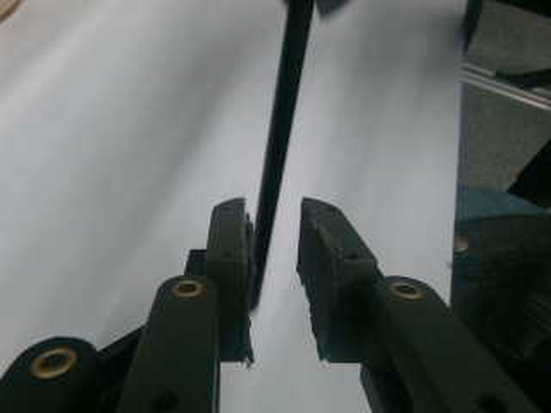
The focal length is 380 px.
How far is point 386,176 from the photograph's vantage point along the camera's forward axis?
21.3cm

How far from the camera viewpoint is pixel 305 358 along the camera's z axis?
0.16 metres

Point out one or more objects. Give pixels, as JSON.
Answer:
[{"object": "thin black rod", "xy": [281, 129]}]

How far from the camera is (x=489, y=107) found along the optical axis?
3.707 ft

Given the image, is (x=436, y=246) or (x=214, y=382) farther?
(x=436, y=246)

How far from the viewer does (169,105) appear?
207 mm

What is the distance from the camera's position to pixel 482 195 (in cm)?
34.7

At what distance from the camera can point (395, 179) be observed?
21.3 centimetres

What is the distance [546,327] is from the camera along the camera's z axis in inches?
9.66

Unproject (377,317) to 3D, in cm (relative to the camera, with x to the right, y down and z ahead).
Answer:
(1.9, 2.1, 7.2)

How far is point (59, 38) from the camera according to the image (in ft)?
0.71

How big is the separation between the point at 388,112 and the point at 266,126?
3.12 inches

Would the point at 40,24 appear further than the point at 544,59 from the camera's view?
No

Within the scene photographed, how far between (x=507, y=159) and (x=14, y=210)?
3.800 feet

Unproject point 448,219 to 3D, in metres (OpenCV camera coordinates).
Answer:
(0.091, 0.007, 0.207)

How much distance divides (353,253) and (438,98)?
20.6 cm

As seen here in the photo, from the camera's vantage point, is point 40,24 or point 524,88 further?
point 524,88

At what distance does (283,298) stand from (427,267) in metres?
0.07
